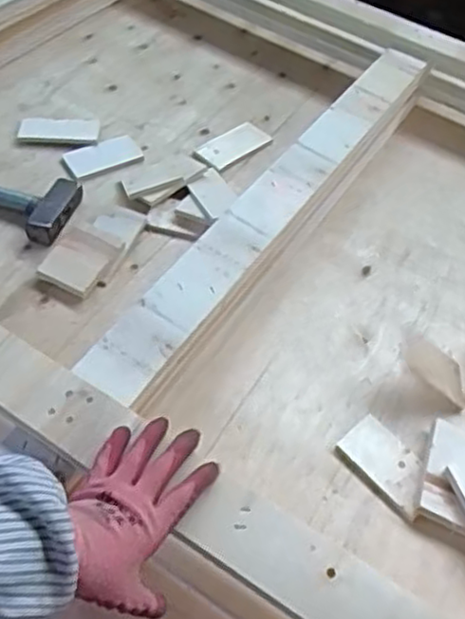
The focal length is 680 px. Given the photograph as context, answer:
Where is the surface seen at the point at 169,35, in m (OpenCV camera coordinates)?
(-0.139, -0.595, 1.424)

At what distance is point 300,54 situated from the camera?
136.1 centimetres

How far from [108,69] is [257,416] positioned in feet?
2.744

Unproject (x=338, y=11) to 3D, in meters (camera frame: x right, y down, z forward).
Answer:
(0.207, -0.583, 1.266)

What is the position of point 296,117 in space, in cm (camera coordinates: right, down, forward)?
(11.6, -34.9, 120.0)

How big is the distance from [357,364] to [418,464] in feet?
0.467

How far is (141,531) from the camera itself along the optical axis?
54.3 cm

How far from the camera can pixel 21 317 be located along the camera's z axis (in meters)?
0.884

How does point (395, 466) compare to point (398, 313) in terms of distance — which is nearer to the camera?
point (395, 466)

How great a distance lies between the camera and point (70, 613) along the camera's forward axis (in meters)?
0.669

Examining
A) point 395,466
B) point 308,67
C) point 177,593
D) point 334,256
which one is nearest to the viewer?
point 177,593

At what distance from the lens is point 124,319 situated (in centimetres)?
73.6

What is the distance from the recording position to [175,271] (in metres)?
0.767

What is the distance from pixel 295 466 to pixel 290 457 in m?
0.012

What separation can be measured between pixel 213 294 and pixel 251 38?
856 millimetres

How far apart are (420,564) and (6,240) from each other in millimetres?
675

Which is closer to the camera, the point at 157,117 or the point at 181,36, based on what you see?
the point at 157,117

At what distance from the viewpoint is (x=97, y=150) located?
112.2 centimetres

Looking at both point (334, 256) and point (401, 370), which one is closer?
point (401, 370)

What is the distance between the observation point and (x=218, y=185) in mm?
1039

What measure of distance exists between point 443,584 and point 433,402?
0.642ft

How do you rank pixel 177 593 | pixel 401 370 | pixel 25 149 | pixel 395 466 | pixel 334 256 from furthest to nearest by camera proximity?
pixel 25 149, pixel 334 256, pixel 401 370, pixel 395 466, pixel 177 593

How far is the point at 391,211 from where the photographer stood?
1.037m
